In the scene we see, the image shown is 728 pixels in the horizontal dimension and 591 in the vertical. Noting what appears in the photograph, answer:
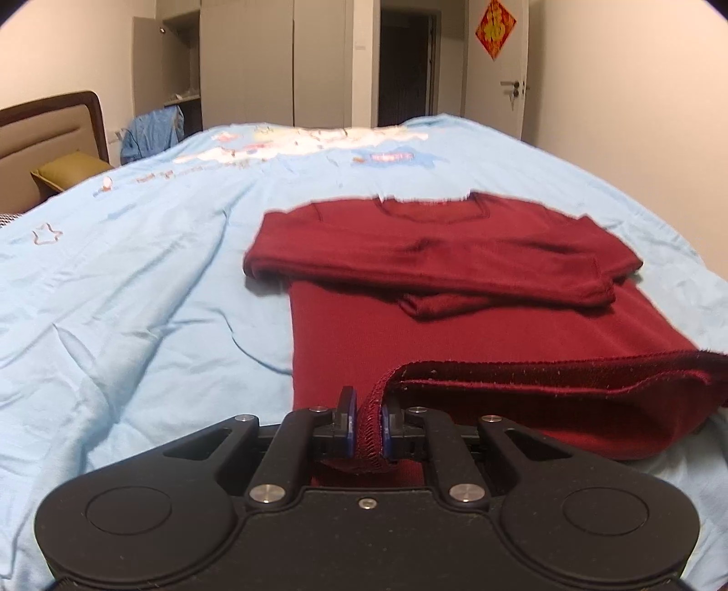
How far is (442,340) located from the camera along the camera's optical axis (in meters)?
0.253

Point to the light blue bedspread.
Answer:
[137, 282]

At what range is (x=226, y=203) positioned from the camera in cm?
50.7

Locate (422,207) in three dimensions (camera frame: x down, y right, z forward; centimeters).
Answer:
(-16.1, 7.3, 48.1)

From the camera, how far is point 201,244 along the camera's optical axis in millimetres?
375

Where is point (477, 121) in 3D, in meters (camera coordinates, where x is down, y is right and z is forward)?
(-1.618, 0.865, 2.404)

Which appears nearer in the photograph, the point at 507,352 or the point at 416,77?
the point at 507,352

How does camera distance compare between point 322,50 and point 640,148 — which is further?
point 322,50

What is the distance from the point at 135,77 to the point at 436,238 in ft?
10.106

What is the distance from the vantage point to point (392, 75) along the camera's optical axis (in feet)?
11.545

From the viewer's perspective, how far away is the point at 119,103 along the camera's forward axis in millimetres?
1680

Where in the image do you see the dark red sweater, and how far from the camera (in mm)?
[455,255], 336 mm

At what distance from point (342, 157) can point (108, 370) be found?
2.641 ft

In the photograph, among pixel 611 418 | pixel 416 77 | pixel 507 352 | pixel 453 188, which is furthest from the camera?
pixel 416 77

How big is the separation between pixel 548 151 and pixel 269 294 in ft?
8.572

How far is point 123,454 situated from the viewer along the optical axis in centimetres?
15.2

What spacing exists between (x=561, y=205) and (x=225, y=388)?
0.648m

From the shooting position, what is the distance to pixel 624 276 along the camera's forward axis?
0.337 meters

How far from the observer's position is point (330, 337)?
0.244 metres
